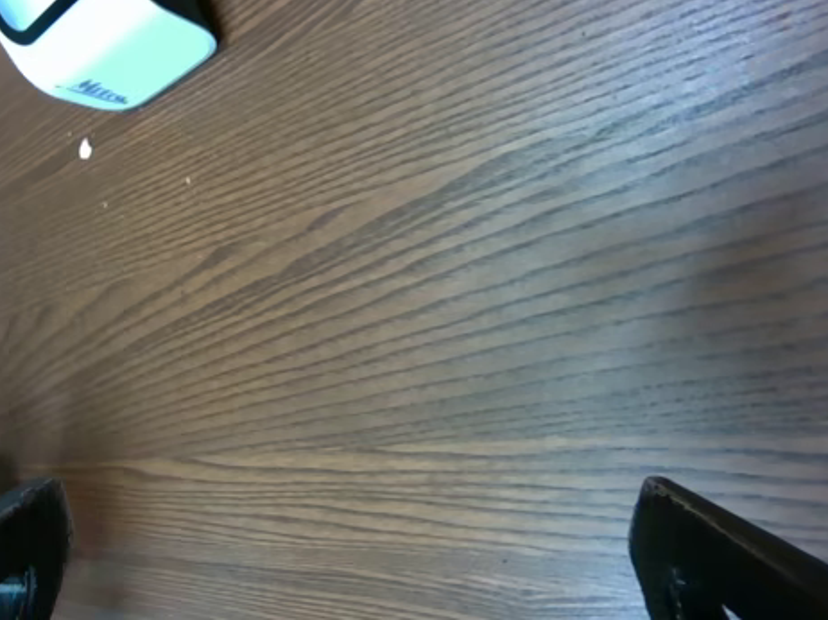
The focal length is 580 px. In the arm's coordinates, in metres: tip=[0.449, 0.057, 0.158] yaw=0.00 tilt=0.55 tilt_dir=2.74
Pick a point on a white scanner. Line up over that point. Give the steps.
White scanner: at (104, 36)
Going straight down, the gripper lands at: (551, 304)
Gap right in the image ~ -0.192 m
Gap up in the image ~ 0.110 m
Image right, in the arm's axes = (cos(yaw), sin(yaw)) = (cos(0.00), sin(0.00)) = (1.000, 0.000)
Image up, in the arm's axes = (-sin(yaw), cos(yaw)) = (0.000, 1.000)
Move = gap right * image right + gap up * image up = -0.192 * (1.000, 0.000) + 0.110 * (0.000, 1.000) = (-0.192, 0.110) m
Target = tip + move = (0.449, 0.057) + (-0.192, 0.110) = (0.257, 0.167) m
Length of the move = sqrt((-0.192)**2 + 0.110**2) = 0.221 m
Already lined up (within 0.02 m)? 0.221 >= 0.02, so no
